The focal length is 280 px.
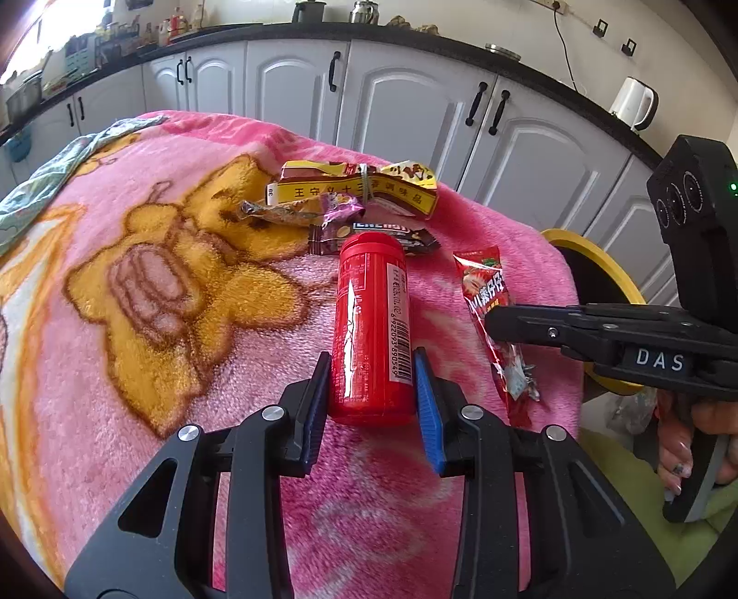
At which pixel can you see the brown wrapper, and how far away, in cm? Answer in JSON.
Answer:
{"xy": [329, 239], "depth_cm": 17.3}

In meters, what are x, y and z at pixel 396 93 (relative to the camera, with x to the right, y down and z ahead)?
(0.073, -0.524, 0.608)

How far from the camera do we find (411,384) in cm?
10.4

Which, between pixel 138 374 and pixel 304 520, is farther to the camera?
pixel 138 374

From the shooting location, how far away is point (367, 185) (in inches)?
7.92

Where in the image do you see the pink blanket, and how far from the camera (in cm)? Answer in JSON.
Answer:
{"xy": [162, 323], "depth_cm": 12.4}

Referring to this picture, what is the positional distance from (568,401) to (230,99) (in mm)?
1213

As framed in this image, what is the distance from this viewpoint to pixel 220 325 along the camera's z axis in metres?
0.13

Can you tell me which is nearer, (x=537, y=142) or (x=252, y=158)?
(x=252, y=158)

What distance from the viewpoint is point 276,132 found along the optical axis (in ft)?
0.87

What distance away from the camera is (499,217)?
24.6cm

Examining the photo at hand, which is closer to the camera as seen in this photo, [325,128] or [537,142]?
[537,142]

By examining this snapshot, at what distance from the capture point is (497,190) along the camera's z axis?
684 millimetres

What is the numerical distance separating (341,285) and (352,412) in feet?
0.20

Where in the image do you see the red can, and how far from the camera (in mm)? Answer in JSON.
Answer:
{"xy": [371, 330], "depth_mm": 110}

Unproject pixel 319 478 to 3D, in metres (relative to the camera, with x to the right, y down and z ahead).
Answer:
(-0.020, 0.075, 0.096)

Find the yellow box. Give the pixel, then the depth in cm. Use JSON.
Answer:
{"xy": [360, 187], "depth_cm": 20.0}

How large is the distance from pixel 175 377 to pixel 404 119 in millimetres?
769

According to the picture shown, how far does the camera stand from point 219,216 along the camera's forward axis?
0.17 metres

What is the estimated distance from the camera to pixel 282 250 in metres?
0.17

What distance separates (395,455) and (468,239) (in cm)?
16.5
